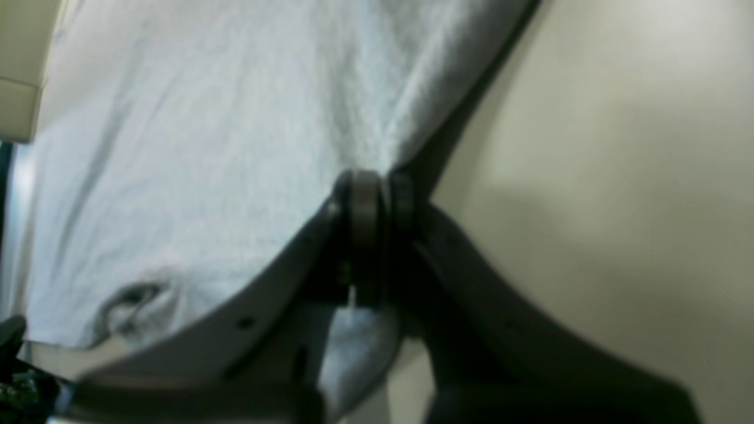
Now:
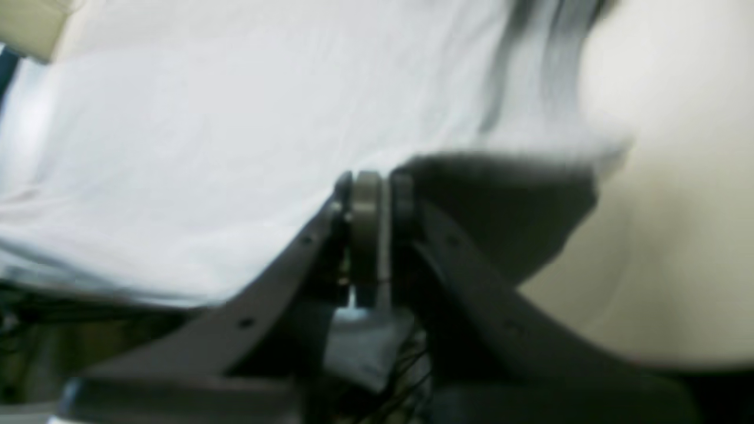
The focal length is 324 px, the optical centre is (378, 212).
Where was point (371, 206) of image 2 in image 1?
moved
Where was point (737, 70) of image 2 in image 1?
out of view
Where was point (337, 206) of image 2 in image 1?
on the gripper
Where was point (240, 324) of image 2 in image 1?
on the gripper
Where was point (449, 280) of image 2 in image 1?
on the gripper
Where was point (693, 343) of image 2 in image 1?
out of view
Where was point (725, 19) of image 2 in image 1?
out of view
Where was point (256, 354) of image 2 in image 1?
on the gripper
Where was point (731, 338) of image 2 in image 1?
out of view
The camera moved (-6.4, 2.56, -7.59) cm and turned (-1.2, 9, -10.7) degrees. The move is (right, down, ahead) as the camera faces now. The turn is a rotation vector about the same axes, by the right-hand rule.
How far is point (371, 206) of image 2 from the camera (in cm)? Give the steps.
In image 1: it moved, so can't triangulate
Depth ~ 9.2 cm
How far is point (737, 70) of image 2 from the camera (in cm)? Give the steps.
In image 1: out of view, so can't triangulate
Depth ~ 14.5 cm
